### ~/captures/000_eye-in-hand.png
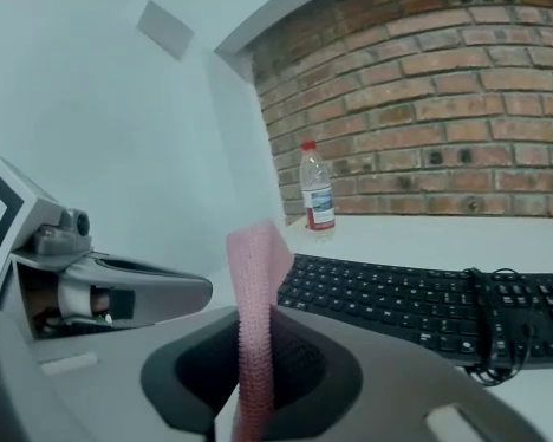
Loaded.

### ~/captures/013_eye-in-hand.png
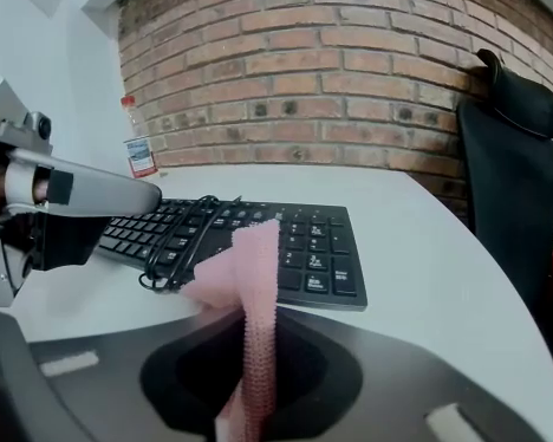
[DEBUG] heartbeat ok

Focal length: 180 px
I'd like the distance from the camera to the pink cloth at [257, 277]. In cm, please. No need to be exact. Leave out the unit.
9
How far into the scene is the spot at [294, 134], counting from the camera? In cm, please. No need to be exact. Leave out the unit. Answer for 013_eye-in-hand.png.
44
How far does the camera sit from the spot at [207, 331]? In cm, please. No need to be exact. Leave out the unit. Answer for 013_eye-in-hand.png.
7
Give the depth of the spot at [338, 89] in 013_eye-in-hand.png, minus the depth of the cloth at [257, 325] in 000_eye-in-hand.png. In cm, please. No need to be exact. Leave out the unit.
29
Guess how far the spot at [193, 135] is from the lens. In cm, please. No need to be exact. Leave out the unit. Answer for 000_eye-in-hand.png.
55
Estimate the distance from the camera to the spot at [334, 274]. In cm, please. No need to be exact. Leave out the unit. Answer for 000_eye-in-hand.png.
24
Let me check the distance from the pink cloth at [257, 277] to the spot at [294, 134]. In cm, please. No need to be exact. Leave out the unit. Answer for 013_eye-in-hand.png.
44
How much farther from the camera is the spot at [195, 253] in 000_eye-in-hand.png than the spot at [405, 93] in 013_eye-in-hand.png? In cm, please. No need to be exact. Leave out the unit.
24
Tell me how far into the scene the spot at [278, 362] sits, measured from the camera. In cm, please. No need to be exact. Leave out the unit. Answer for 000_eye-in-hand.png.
8
